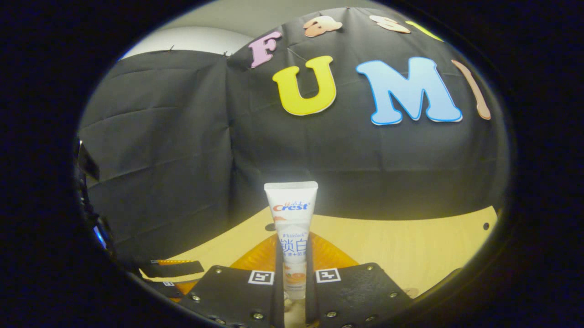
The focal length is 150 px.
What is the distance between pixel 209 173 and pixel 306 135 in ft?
2.06

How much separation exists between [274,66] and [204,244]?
1.01 meters

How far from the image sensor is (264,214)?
61.4 centimetres

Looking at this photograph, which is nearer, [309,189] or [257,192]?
[309,189]

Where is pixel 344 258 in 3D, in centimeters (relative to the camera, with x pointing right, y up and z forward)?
(3.8, -7.4, 8.3)

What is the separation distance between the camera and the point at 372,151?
47.4 cm

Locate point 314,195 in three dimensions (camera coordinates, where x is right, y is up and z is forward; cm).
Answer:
(1.6, -2.3, 10.7)

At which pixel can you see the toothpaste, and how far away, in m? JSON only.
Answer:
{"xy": [292, 228], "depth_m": 0.111}

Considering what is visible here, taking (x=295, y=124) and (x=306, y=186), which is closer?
(x=306, y=186)

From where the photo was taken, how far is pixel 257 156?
814mm

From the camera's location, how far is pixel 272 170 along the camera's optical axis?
775mm

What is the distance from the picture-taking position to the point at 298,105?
619mm

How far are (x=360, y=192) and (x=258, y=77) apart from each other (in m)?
0.89

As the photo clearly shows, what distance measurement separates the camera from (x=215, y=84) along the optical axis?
0.82 m

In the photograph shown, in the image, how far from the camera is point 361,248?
0.32 metres

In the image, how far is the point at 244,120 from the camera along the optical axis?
825 millimetres

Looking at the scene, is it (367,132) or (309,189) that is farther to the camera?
(367,132)

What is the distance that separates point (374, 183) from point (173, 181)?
38.88 inches
